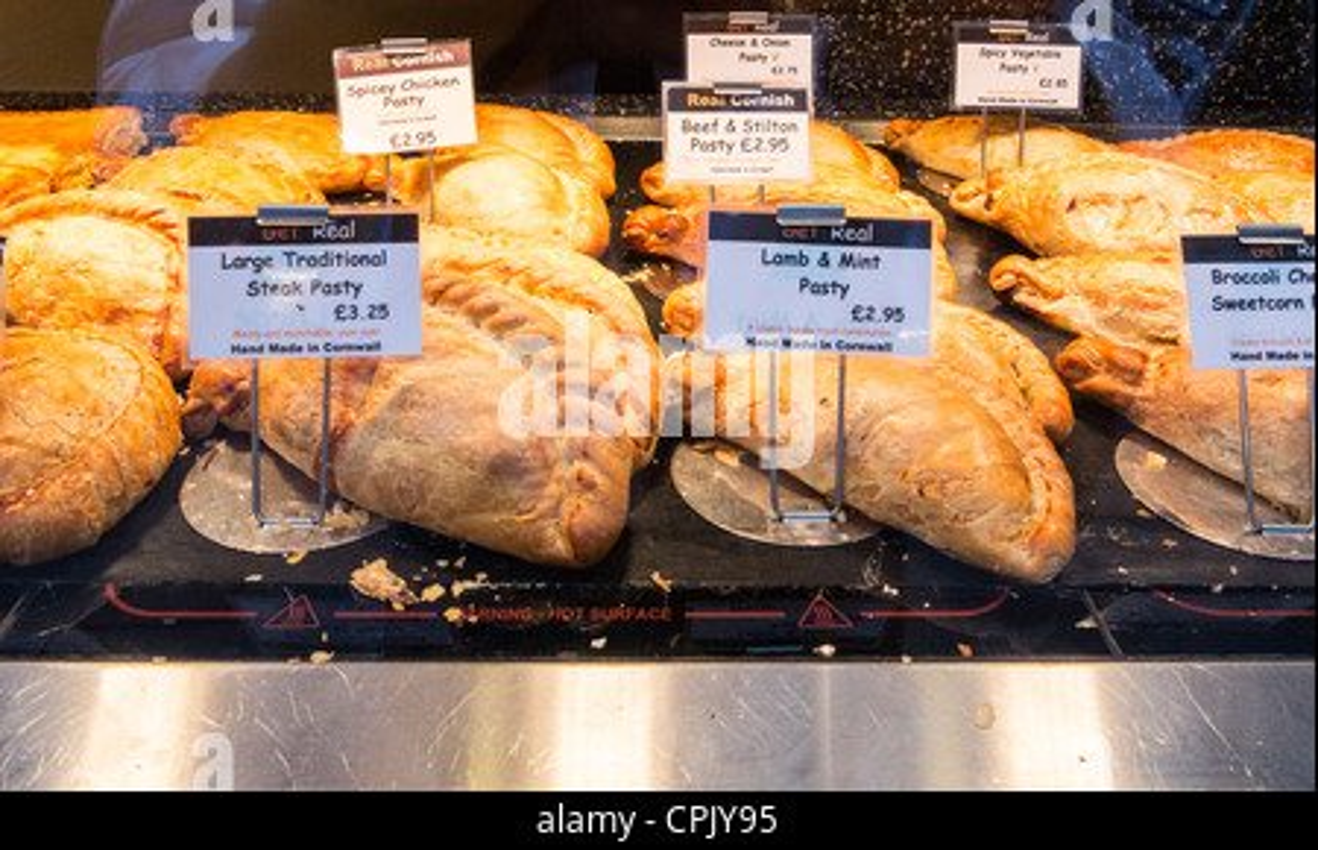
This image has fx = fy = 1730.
The Euclidean distance from the baked pastry seen at 478,405 to the price label card seen at 818,285 measures 0.14 m.
From the lens, the baked pastry seen at 478,405 is about 0.69 m away.
Straight-line distance, the label holder stand seen at 256,388 to pixel 777,101: 0.26 m.
From the look of it, pixel 777,101 is 0.77 m from the camera.
The distance from the camera to the price label card seen at 818,285 is 0.67 m.
In this image, the depth of the label holder stand seen at 256,388 is roughly 0.69 m.
